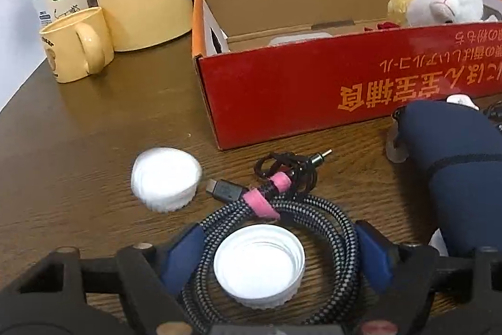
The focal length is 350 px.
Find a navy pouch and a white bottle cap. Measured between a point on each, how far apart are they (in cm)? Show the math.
Navy pouch: pixel (478, 190), depth ≈ 14.2 cm
White bottle cap: pixel (258, 268), depth ≈ 14.6 cm
Offset in the image plane ≈ 10.6 cm
Depth offset = 14.6 − 14.2 = 0.4 cm
Distance = √(offset in the image plane² + depth offset²) = √(10.6² + 0.4²) = 10.6 cm
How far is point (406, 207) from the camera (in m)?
0.187
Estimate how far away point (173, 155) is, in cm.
22.1
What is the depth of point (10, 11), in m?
0.567
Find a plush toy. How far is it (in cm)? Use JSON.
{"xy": [441, 4], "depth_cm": 27.0}
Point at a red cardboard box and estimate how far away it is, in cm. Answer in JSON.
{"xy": [375, 82], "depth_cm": 23.5}
